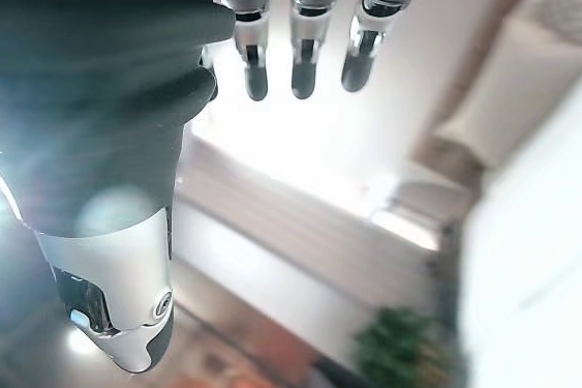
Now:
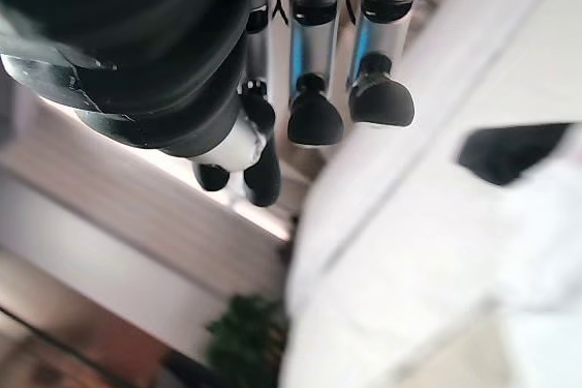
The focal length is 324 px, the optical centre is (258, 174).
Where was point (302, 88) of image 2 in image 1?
moved
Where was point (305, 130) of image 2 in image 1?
moved
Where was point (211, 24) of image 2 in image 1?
on the gripper
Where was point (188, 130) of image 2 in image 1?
on the gripper
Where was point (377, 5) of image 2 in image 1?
on the gripper
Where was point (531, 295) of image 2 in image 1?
out of view
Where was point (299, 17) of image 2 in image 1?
on the gripper
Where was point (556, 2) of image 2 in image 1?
out of view
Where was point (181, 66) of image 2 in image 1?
on the gripper
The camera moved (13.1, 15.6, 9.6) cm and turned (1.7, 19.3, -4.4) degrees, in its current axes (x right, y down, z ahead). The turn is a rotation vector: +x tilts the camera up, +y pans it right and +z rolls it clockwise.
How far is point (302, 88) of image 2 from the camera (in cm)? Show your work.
In image 1: it moved, so can't triangulate
Depth by eye ~ 14.1 cm
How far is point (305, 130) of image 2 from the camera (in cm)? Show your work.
In image 1: it moved, so can't triangulate
Depth by eye ~ 13.6 cm
